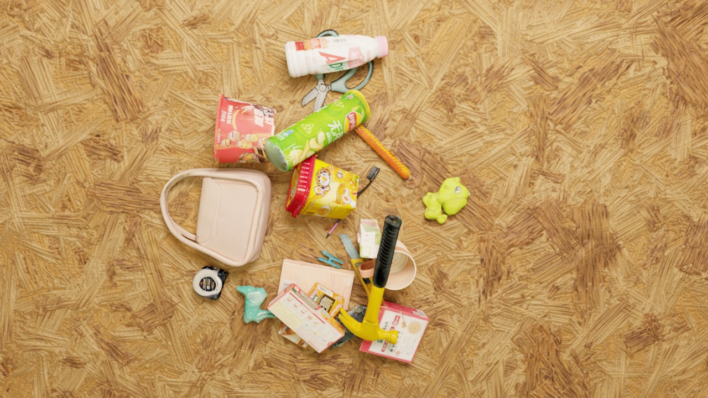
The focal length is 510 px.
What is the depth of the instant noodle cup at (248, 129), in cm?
99.7
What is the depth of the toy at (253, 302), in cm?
111.4
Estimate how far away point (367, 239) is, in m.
1.018
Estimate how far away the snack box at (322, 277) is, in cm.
110.7
